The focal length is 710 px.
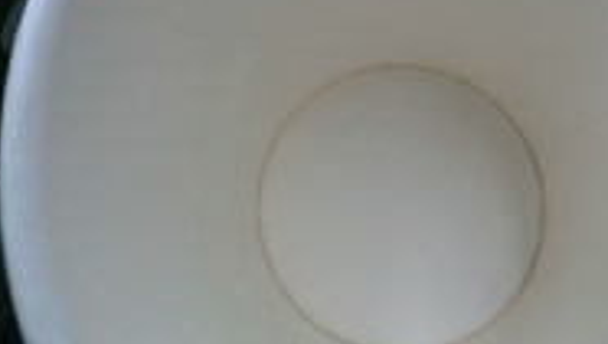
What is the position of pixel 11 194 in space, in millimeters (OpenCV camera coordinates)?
(-25, 2, 64)

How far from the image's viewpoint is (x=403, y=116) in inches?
4.81

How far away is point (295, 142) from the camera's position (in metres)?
0.119

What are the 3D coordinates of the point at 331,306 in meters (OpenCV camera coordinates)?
(0.005, 0.021, 0.114)

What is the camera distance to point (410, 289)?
11.4cm

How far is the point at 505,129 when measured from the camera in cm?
12.1

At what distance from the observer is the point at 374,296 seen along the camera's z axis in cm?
11.4

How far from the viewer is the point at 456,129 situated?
0.399 ft

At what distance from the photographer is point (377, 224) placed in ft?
0.384

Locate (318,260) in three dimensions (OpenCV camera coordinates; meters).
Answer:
(0.003, 0.014, 0.116)

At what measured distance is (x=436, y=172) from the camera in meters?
0.119

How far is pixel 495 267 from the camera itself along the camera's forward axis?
4.45 inches
